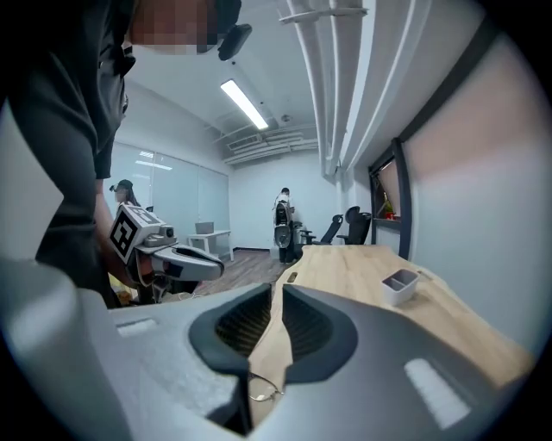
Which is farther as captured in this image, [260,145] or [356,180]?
[260,145]

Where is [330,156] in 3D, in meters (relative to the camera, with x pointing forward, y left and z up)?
(2.116, -0.962, 1.171)

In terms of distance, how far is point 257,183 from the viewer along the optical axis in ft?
11.91

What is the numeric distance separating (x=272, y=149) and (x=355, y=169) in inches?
82.34

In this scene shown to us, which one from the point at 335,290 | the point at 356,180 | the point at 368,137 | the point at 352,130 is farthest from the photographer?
the point at 356,180

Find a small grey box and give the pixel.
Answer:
(401,285)

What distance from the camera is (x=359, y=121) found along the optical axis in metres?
1.05

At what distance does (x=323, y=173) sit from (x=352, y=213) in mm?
1928

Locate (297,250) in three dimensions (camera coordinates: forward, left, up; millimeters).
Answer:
(2501, -384, -580)

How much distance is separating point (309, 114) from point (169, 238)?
11.090 feet

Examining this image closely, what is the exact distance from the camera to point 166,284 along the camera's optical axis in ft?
0.55

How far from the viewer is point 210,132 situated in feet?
9.56

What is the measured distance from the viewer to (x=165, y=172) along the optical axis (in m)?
1.99

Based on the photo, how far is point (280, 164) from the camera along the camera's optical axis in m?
3.39

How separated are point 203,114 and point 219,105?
44.7 cm

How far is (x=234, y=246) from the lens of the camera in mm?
4010

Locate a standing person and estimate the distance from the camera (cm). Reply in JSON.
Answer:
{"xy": [282, 211], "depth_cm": 249.5}

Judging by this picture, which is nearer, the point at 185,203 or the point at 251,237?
the point at 185,203

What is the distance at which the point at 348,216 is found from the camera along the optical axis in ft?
4.13
